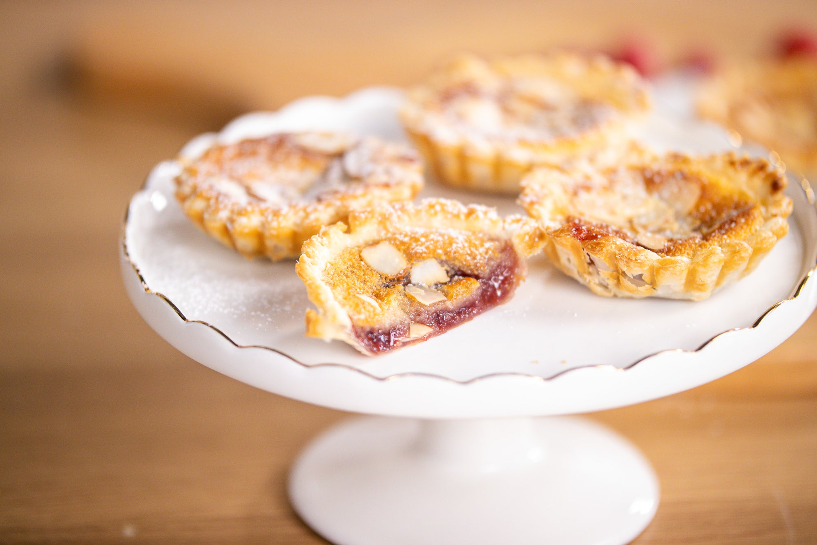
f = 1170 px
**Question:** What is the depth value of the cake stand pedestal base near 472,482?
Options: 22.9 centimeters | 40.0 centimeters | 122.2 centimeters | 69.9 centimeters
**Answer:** 40.0 centimeters

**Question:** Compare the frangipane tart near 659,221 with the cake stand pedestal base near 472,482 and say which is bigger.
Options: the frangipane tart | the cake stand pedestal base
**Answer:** the cake stand pedestal base

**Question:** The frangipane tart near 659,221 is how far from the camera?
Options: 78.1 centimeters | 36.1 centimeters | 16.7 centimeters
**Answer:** 36.1 centimeters

